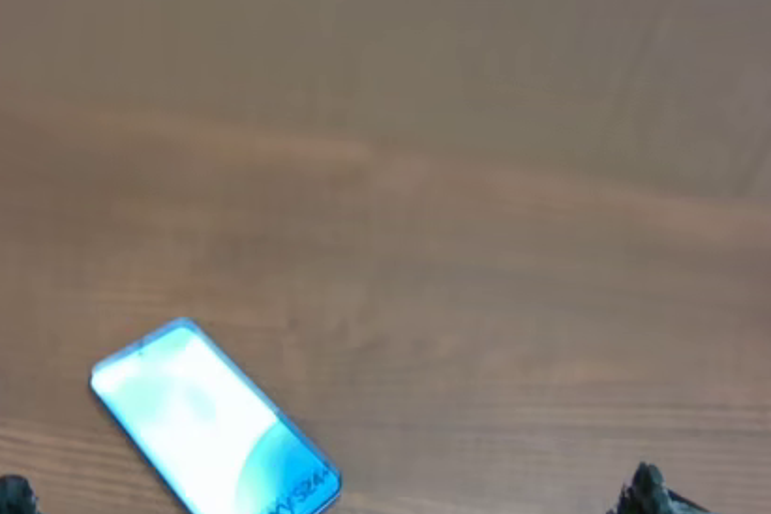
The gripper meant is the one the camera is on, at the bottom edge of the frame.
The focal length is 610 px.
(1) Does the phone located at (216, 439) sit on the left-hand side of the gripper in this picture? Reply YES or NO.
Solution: YES
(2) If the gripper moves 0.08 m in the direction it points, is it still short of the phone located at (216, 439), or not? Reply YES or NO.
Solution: YES
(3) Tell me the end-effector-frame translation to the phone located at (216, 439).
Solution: left 0.069 m, then down 0.155 m, then forward 0.205 m
